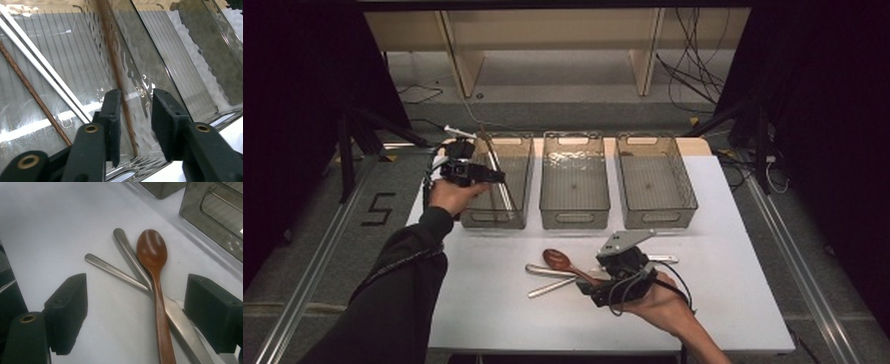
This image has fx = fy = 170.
Estimate the distance from the camera to the brown chopstick near 115,68. Answer: approximately 0.219 m
Find the distance between the spot at 108,17 and the camera. Answer: approximately 0.204 m
What is the true 3D distance from the spot at 68,11 to the brown chopstick near 115,68? Answer: approximately 0.129 m
From where this photo was taken, how far away is the spot at 63,61? Answer: approximately 0.227 m
Depth to the spot at 68,11, please. Answer: approximately 0.259 m
please estimate depth for the spot at 210,78 Answer: approximately 0.304 m
Please identify which of the spot at 133,60 and the spot at 222,123 is nearest the camera. Answer: the spot at 133,60
Say the depth of the spot at 99,36. Answer: approximately 0.236 m
